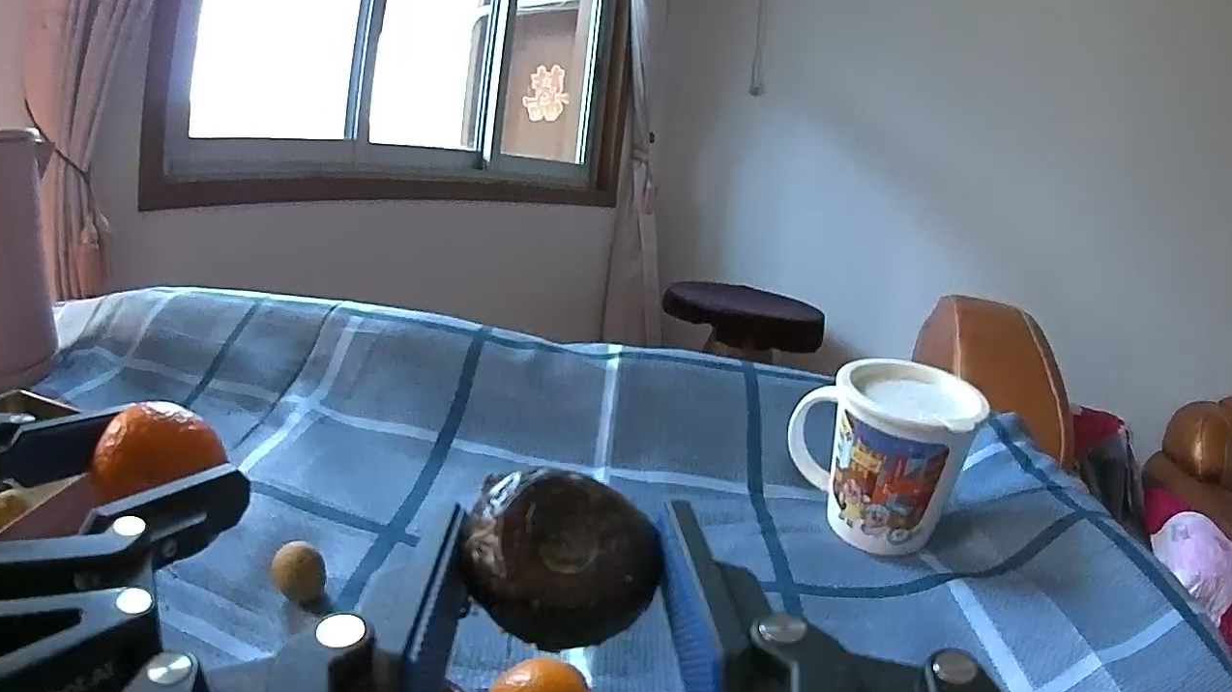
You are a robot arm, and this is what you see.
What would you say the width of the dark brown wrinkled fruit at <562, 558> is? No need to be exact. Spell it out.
four centimetres
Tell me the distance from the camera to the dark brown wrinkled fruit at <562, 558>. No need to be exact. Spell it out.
ten centimetres
